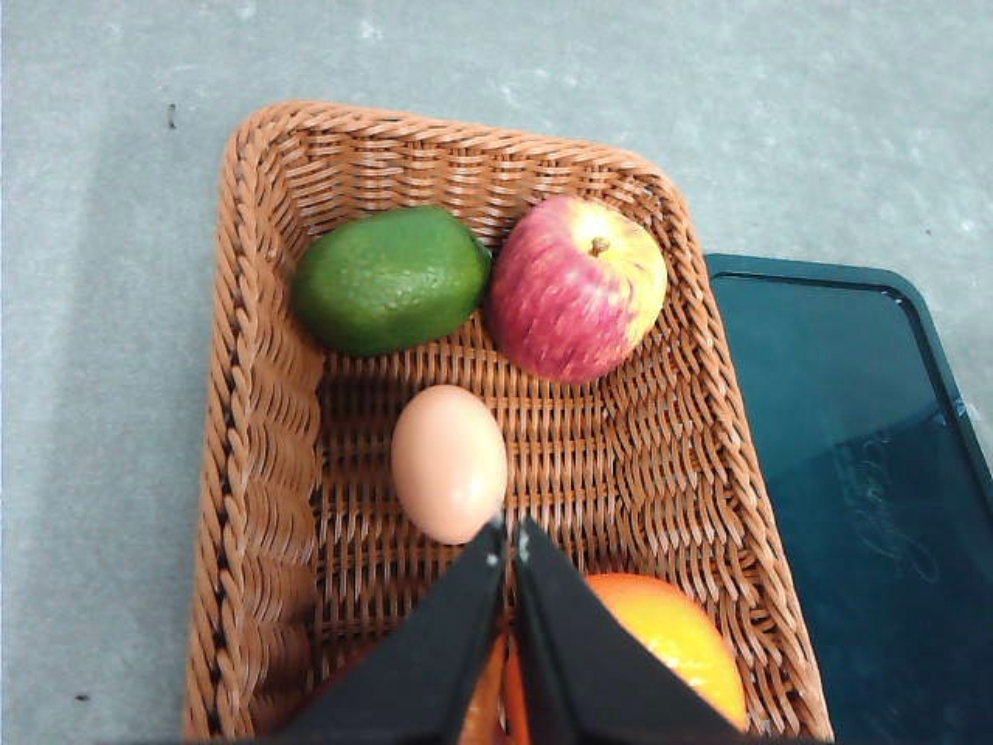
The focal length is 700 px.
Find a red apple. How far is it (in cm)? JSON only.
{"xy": [577, 286], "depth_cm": 26.6}
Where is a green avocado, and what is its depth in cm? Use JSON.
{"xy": [390, 280], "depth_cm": 26.1}
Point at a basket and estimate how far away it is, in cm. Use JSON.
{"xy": [264, 464], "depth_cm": 23.1}
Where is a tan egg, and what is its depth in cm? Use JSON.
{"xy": [449, 461], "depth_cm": 25.3}
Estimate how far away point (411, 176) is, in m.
0.310
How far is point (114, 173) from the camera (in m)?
0.318
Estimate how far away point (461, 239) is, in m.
0.281
